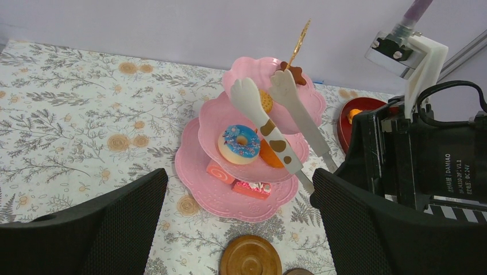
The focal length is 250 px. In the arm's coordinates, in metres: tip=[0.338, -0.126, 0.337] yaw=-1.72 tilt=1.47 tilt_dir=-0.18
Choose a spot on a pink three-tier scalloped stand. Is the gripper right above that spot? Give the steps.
Pink three-tier scalloped stand: pixel (228, 204)
Going straight down, the gripper lands at: (185, 255)
Error right in the image ≈ 0.065 m
Error up in the image ≈ 0.090 m
Image right, in the arm's axes = (cos(yaw), sin(yaw)) = (cos(-1.72), sin(-1.72)) = (-0.149, -0.989)
Image up, in the arm's axes = (-sin(yaw), cos(yaw)) = (0.989, -0.149)
Move = error right * image right + error up * image up = 0.065 * (-0.149, -0.989) + 0.090 * (0.989, -0.149) = (0.079, -0.078) m
New position = tip + move = (0.338, -0.126) + (0.079, -0.078) = (0.417, -0.204) m
Distance to move = sqrt(0.079^2 + (-0.078)^2) = 0.111 m
Lined up (within 0.02 m)? 0.111 >= 0.02, so no
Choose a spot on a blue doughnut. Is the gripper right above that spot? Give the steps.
Blue doughnut: pixel (247, 150)
Going straight down, the gripper lands at: (185, 255)
Error right in the image ≈ 0.063 m
Error up in the image ≈ 0.134 m
Image right, in the arm's axes = (cos(yaw), sin(yaw)) = (cos(-1.72), sin(-1.72)) = (-0.149, -0.989)
Image up, in the arm's axes = (-sin(yaw), cos(yaw)) = (0.989, -0.149)
Move = error right * image right + error up * image up = 0.063 * (-0.149, -0.989) + 0.134 * (0.989, -0.149) = (0.123, -0.082) m
New position = tip + move = (0.338, -0.126) + (0.123, -0.082) = (0.461, -0.208) m
Distance to move = sqrt(0.123^2 + (-0.082)^2) = 0.148 m
Lined up (within 0.02 m)? 0.148 >= 0.02, so no
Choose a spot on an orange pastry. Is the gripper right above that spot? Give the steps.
Orange pastry: pixel (269, 160)
Going straight down, the gripper lands at: (185, 255)
Error right in the image ≈ 0.105 m
Error up in the image ≈ 0.133 m
Image right, in the arm's axes = (cos(yaw), sin(yaw)) = (cos(-1.72), sin(-1.72)) = (-0.149, -0.989)
Image up, in the arm's axes = (-sin(yaw), cos(yaw)) = (0.989, -0.149)
Move = error right * image right + error up * image up = 0.105 * (-0.149, -0.989) + 0.133 * (0.989, -0.149) = (0.116, -0.124) m
New position = tip + move = (0.338, -0.126) + (0.116, -0.124) = (0.454, -0.250) m
Distance to move = sqrt(0.116^2 + (-0.124)^2) = 0.170 m
Lined up (within 0.02 m)? 0.170 >= 0.02, so no
